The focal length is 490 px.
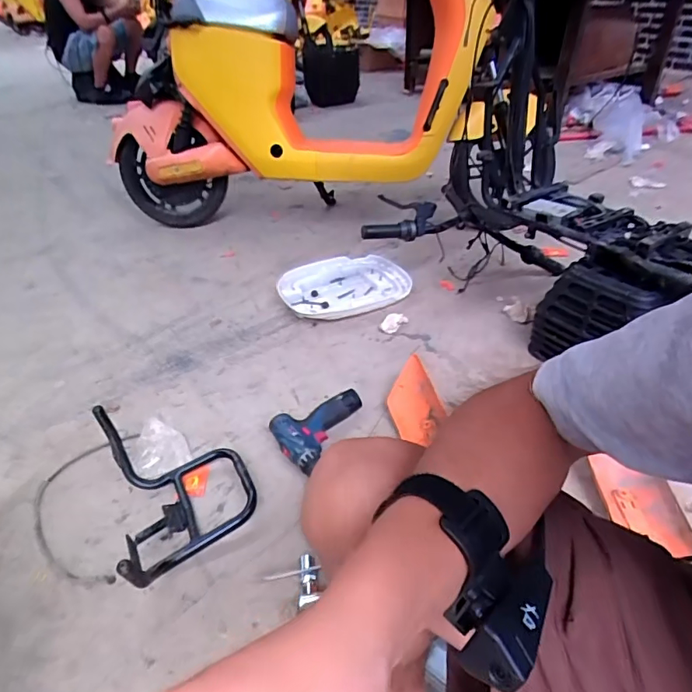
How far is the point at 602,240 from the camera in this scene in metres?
0.987

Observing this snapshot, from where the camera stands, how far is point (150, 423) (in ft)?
3.230

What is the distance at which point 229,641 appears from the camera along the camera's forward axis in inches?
26.86

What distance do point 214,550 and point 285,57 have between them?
1.307 m

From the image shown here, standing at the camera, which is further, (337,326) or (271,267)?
(271,267)

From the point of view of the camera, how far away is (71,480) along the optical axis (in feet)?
2.937

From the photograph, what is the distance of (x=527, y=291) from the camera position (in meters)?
1.357

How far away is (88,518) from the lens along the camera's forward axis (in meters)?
0.834

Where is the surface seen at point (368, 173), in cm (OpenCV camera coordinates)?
(7.0, -54.8, 155.8)

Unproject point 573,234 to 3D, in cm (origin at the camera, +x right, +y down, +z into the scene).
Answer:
(47.1, -23.1, 101.8)

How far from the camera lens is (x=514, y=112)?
1116 millimetres

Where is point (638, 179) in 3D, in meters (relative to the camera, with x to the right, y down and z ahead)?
(1.220, -0.692, 2.049)

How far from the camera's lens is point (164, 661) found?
2.160ft

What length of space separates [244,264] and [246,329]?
0.345 metres

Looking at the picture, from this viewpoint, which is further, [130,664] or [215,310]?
[215,310]

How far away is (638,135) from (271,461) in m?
2.466

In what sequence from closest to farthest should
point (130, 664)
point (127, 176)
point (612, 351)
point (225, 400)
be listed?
1. point (612, 351)
2. point (130, 664)
3. point (225, 400)
4. point (127, 176)

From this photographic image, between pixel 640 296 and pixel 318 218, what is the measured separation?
3.901 feet

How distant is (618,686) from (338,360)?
897 mm

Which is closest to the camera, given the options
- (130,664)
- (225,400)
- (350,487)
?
(350,487)

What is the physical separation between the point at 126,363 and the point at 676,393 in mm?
1129

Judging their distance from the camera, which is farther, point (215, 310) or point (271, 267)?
point (271, 267)

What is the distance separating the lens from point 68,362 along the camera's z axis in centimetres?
114.6
